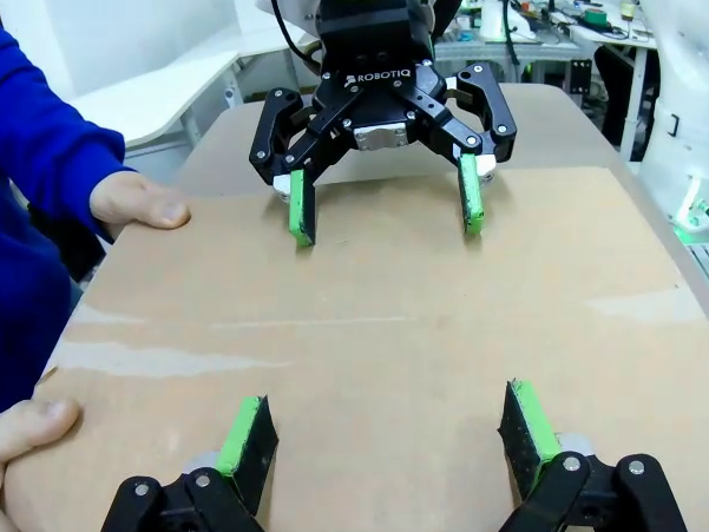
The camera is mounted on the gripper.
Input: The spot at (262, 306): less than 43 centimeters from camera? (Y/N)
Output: Y
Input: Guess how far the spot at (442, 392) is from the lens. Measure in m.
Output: Looks like 0.149 meters.
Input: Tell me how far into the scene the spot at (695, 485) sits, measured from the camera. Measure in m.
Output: About 0.100 meters.
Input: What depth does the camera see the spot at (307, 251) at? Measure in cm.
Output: About 21.4 centimeters.
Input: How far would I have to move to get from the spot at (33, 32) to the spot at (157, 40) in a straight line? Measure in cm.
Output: Best guess: 80.9 centimeters.
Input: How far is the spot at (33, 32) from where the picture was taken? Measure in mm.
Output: Its depth is about 1130 millimeters.
